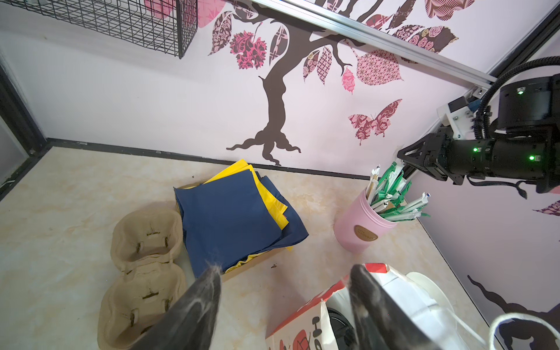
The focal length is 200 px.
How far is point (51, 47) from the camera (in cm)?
39.5
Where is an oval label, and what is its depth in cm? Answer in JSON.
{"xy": [362, 232], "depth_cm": 48.2}
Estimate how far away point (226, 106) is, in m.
0.542
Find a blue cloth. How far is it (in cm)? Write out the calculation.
Position in the image: (230, 226)
Endpoints: (217, 180), (239, 260)
Span in pixels = √((239 − 217)² + (260 − 180)²) = 83 px
Real span ≈ 19.1 cm
Depth = focal length × real span / span in pixels = 200 × 19.1 / 83 = 46.0 cm
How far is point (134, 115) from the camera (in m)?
0.511
